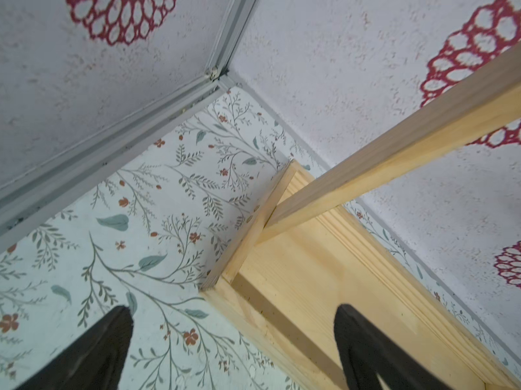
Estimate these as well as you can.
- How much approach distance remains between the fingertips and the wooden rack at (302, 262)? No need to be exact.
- Something like 0.19 metres.
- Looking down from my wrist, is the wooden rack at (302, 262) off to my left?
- No.
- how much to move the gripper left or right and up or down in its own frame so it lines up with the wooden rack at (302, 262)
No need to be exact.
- Move 0.10 metres to the right and 0.15 metres down.
